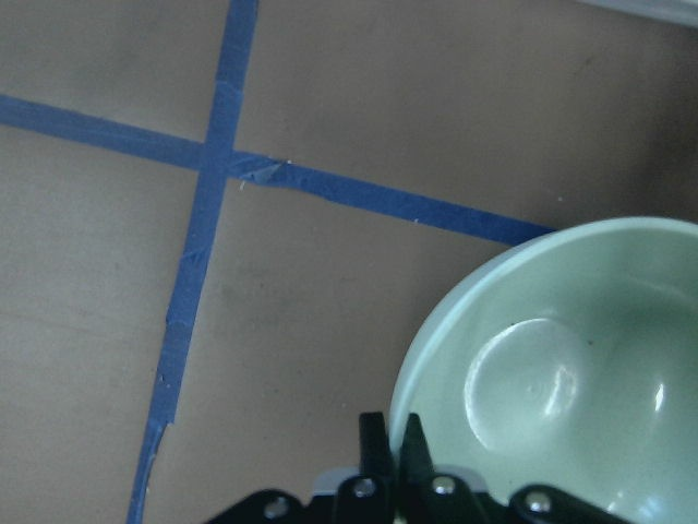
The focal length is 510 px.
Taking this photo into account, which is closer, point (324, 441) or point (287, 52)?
point (287, 52)

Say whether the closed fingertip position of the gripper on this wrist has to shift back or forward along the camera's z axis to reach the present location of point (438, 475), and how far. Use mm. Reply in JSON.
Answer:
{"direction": "back", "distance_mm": 44}

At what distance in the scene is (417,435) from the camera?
0.141m

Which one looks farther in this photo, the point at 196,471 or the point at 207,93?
the point at 196,471

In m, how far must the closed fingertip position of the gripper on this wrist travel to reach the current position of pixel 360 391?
0.042

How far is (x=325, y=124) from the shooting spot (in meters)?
0.184

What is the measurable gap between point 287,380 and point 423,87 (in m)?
0.122

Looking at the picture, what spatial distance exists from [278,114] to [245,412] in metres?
0.114

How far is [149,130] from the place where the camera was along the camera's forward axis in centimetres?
18.1

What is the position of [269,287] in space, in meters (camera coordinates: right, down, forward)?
(-0.031, 0.010, 0.192)

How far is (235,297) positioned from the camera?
7.56 inches

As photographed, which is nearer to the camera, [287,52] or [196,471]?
[287,52]

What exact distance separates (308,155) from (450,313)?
77mm

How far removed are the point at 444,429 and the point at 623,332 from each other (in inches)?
2.80

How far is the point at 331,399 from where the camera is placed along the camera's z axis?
7.89 inches

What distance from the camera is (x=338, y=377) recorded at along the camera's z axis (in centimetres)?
19.9

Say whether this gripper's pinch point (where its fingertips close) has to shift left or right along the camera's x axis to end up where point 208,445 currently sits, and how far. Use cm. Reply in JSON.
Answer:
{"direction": "left", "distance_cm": 6.8}

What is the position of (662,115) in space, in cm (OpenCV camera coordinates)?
(11.7, -5.5, 19.0)

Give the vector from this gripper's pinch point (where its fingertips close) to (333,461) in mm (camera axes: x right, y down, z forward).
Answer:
(-19, 23, 45)

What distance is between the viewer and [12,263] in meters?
0.186

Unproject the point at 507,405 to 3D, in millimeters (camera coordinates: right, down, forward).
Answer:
(57, 53, 186)

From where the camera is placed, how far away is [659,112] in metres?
0.190

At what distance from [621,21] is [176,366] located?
20.9 centimetres

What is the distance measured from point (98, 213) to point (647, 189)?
0.206m

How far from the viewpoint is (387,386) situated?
20.1cm
